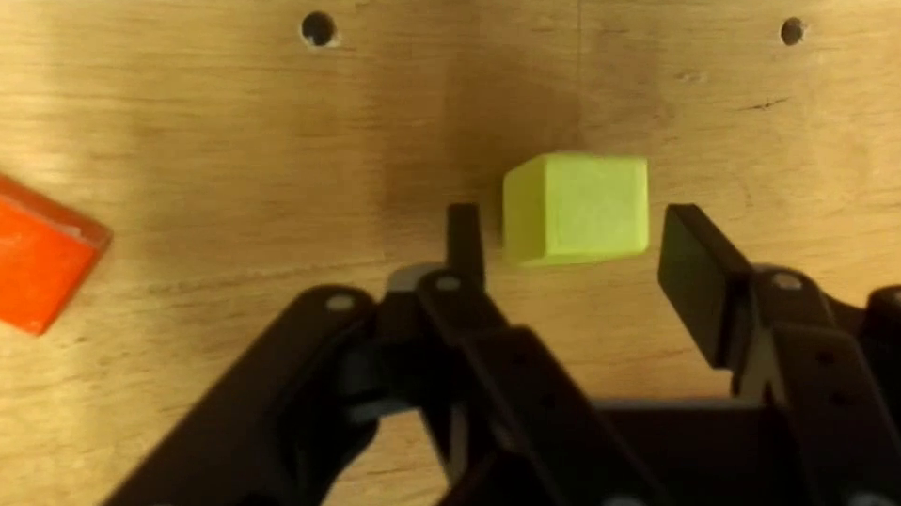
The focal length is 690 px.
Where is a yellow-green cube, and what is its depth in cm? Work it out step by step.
Location: (578, 210)
Edge pixels: (502, 208), (649, 208)
Size in pixels = 649 − 502 = 147 px
Real size ≈ 4.3 cm
Depth = focal length × real size ÷ size in pixels = 690 × 4.3 ÷ 147 = 20.2 cm
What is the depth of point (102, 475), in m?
0.20
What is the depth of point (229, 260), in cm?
19.8
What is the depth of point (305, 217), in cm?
20.2
